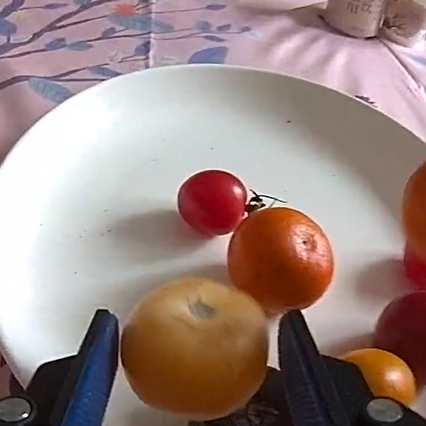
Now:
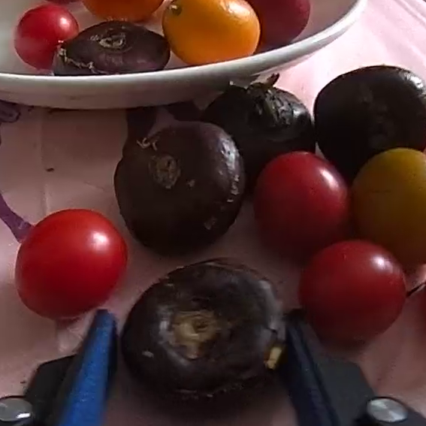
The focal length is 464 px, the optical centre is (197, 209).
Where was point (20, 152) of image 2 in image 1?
out of view
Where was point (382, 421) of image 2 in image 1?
on the gripper
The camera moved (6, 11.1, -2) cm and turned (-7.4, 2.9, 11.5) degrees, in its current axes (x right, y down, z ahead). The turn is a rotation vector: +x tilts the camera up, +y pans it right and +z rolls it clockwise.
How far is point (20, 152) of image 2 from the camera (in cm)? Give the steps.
Same point in image 1: out of view, so can't triangulate
Depth by eye ≈ 17.5 cm
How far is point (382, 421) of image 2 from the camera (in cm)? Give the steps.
Same point in image 1: it moves with the camera, so can't triangulate
Depth by eye ≈ 7.1 cm
